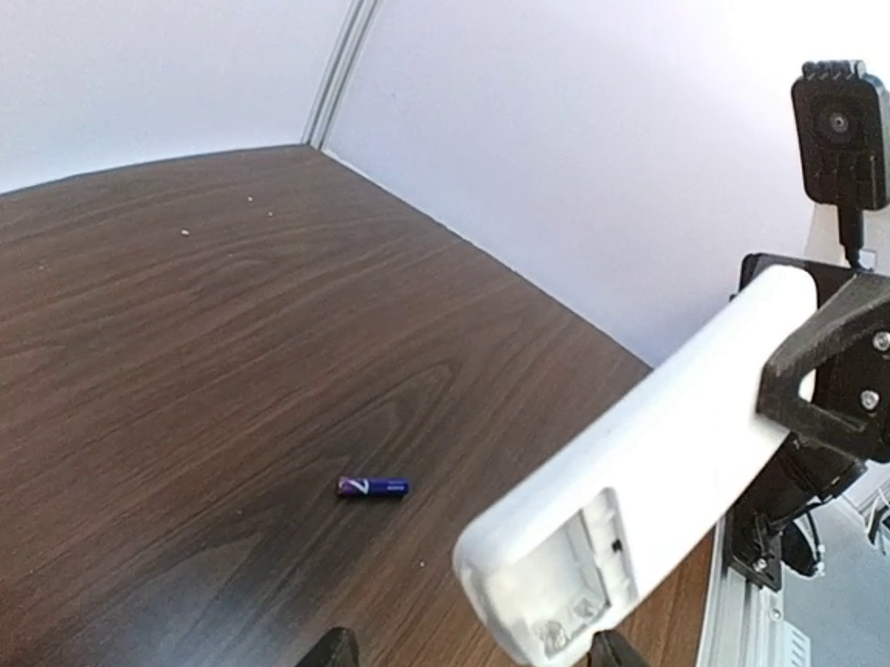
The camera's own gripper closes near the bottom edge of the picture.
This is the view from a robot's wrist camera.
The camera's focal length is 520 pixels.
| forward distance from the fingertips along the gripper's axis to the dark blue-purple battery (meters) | 0.176 |
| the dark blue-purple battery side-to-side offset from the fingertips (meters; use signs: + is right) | -0.071 |
